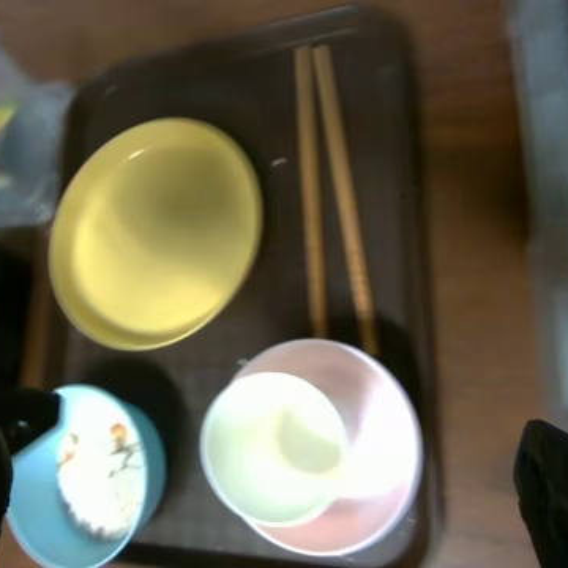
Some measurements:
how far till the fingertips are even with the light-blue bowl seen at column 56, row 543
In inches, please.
7.0in
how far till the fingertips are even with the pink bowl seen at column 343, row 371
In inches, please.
7.1in
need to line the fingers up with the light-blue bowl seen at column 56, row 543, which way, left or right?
left
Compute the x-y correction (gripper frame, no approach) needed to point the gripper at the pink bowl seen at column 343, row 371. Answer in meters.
0.052m to the right, 0.101m down
